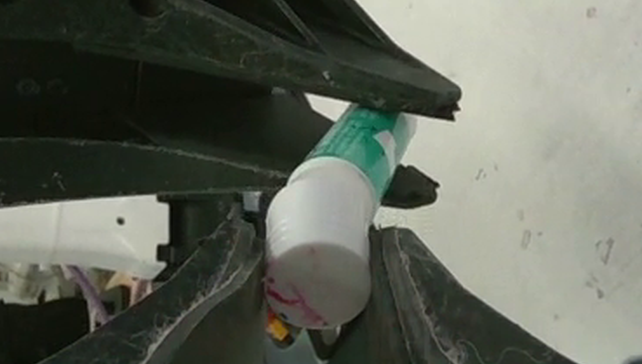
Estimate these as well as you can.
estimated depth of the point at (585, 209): 17 inches.
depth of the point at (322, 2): 9 inches.
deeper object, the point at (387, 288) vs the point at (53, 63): The point at (53, 63).
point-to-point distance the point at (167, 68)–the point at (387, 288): 5 inches.
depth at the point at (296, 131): 8 inches.
